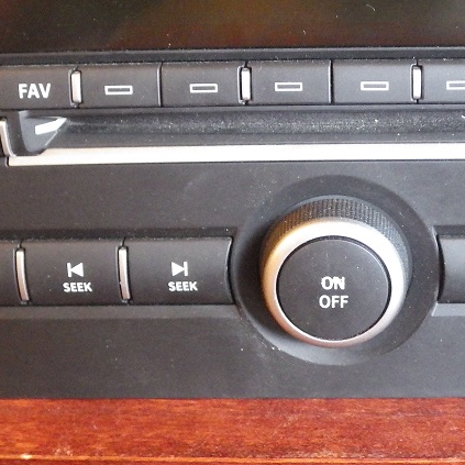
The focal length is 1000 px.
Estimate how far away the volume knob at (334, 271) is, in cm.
22.4
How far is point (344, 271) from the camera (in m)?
0.217
